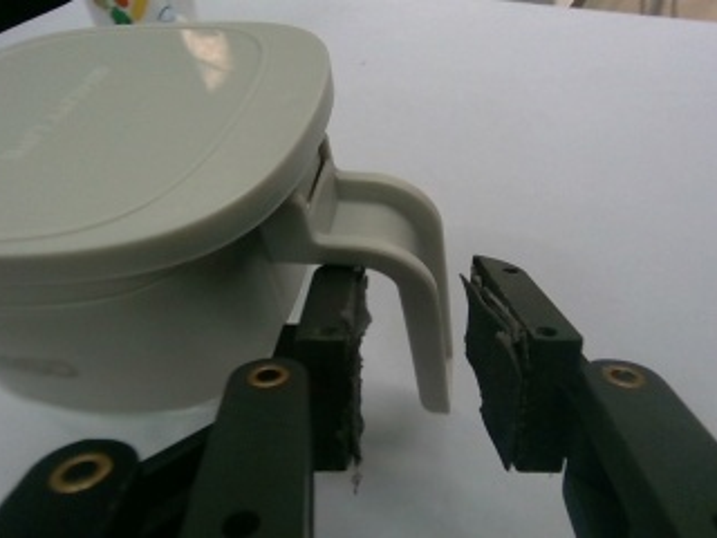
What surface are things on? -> They are on a plain, smooth white surface.
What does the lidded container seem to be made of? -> Pale grey plastic
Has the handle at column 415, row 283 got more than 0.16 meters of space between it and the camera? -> no
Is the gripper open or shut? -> The gripper is open, with a gap between its two jaws.
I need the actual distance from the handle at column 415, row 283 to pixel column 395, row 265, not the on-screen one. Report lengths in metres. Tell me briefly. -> It comes to 0.005 meters.
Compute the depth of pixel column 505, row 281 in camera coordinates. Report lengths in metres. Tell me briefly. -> 0.092 meters.
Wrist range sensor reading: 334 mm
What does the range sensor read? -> The wrist range sensor reads 334 mm.
